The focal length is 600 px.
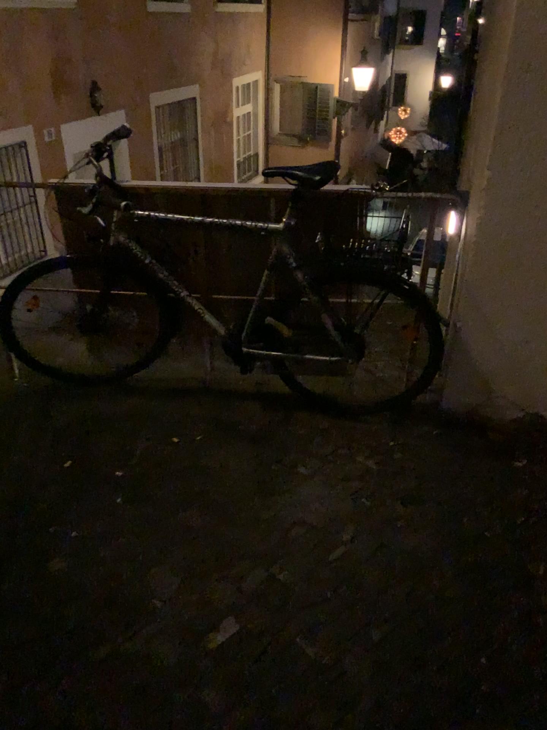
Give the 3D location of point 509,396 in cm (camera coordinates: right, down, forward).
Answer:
(93, 15, 234)

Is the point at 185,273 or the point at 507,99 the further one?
the point at 185,273

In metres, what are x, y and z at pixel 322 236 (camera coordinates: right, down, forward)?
(0.18, -0.43, 2.16)

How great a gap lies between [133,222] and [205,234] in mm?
313

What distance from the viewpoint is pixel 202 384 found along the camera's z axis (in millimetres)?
2781

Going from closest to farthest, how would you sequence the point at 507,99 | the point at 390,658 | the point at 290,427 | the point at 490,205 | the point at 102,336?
the point at 390,658 → the point at 507,99 → the point at 490,205 → the point at 290,427 → the point at 102,336

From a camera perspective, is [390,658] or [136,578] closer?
[390,658]

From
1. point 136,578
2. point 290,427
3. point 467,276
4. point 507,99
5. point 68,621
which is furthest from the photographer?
point 290,427

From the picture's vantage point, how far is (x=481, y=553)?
6.20 ft

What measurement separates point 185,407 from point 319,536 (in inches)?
36.6

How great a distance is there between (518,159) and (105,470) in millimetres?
1802

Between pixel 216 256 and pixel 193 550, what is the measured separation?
3.91ft

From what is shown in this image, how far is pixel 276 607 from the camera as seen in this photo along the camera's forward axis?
5.65 feet

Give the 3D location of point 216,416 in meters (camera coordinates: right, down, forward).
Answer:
(-0.24, 0.25, 2.57)

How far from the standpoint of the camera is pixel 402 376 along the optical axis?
8.86 ft

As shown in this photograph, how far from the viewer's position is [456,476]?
7.32 ft

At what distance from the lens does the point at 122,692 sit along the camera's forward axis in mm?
1509

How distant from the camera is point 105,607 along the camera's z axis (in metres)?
1.72

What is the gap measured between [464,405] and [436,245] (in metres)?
1.43

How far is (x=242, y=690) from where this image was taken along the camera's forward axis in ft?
4.98

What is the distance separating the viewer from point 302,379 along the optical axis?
2.83m

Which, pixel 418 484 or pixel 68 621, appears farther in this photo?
pixel 418 484

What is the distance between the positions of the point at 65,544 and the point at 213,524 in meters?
0.48
